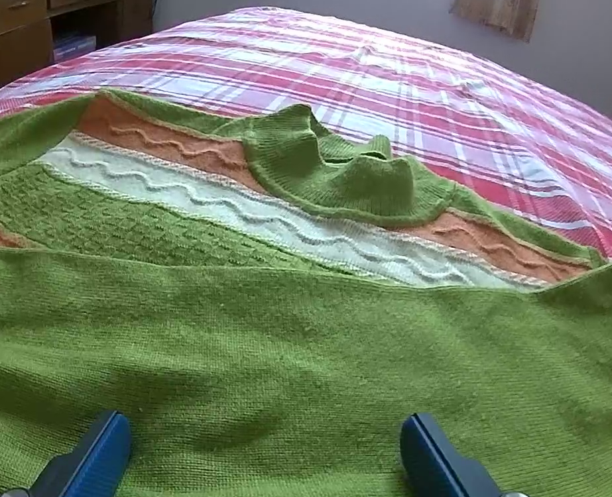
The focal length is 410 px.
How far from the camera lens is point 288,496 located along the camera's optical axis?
90 mm

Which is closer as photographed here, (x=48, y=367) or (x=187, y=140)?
(x=48, y=367)

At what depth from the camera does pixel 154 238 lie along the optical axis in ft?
0.56

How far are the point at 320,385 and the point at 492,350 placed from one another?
0.08 metres

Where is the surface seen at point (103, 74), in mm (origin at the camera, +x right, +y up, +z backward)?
(-200, 187, -356)

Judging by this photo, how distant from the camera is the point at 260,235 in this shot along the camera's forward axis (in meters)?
0.18

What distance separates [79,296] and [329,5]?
2.00m

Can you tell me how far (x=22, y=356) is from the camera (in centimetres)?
10.2

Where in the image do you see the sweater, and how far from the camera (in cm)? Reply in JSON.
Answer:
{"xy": [259, 354], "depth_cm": 12.7}

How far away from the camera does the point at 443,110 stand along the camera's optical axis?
41.7 centimetres

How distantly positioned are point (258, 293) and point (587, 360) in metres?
0.15

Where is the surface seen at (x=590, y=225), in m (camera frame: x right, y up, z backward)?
(0.217, 0.026, -0.256)

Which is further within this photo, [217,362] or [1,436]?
[217,362]

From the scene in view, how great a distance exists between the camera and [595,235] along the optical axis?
24.7cm

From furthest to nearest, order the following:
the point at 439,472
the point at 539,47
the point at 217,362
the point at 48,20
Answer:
1. the point at 539,47
2. the point at 48,20
3. the point at 217,362
4. the point at 439,472

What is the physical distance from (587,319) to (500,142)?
0.26 meters

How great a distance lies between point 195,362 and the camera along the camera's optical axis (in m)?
0.12

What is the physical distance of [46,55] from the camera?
3.991 feet
